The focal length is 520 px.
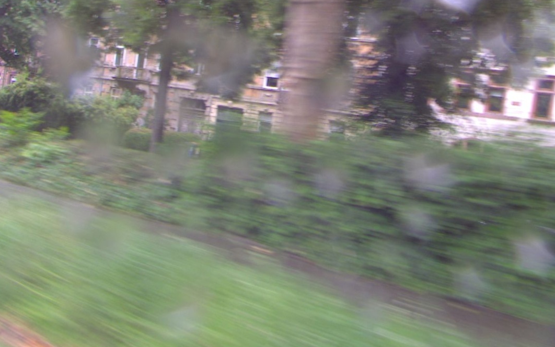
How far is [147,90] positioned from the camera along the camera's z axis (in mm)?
38071

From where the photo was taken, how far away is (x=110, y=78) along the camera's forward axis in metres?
39.8

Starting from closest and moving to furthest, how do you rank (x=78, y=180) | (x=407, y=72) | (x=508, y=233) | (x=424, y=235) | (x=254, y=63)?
(x=508, y=233)
(x=424, y=235)
(x=78, y=180)
(x=407, y=72)
(x=254, y=63)

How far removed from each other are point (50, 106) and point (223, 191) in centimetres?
2969

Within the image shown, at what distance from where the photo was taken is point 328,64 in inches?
260

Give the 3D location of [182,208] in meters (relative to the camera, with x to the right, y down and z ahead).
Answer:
(-1.30, 0.46, 7.20)

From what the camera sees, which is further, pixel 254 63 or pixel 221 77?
pixel 221 77

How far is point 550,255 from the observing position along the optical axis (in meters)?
5.35

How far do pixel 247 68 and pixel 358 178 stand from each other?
15.6 m

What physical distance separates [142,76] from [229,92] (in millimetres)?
13319

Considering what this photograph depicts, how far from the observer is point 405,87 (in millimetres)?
15758

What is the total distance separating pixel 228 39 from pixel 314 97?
1502 centimetres

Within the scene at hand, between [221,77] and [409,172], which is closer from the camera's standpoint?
[409,172]

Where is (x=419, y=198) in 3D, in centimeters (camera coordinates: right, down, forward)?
(163, 27, 590)

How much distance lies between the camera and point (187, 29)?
65.5 ft

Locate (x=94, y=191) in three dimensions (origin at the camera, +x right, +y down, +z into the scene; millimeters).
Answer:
(-2860, 262, 8161)

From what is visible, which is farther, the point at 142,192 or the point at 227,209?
the point at 142,192

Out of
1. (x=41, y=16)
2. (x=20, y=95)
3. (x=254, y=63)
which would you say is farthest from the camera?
(x=20, y=95)

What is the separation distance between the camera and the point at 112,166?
29.1 ft

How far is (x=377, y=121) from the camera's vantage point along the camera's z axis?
1448 cm

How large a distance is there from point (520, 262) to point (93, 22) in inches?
789

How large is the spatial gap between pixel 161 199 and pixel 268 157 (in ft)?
6.91

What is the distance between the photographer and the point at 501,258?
525cm
